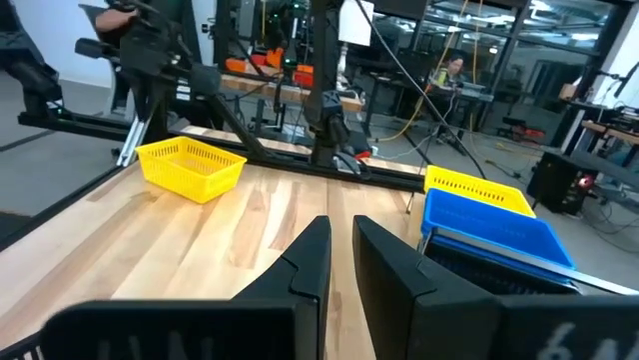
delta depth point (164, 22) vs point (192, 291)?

About 0.088 metres

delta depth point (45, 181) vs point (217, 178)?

About 1.357 metres

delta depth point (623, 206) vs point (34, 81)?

About 2.623 metres

